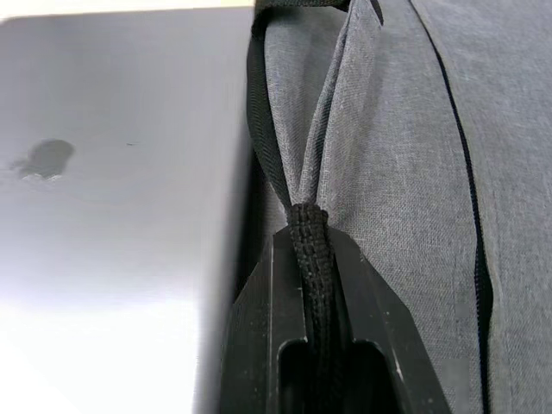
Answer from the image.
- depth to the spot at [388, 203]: 4.4 inches
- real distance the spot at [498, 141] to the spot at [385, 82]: 2.1 inches
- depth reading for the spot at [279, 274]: 2.7 inches
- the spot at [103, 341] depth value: 4.3 inches
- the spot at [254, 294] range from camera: 2.6 inches
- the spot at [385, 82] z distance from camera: 5.9 inches
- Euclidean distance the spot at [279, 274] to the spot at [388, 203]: 2.3 inches
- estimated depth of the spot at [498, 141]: 5.3 inches
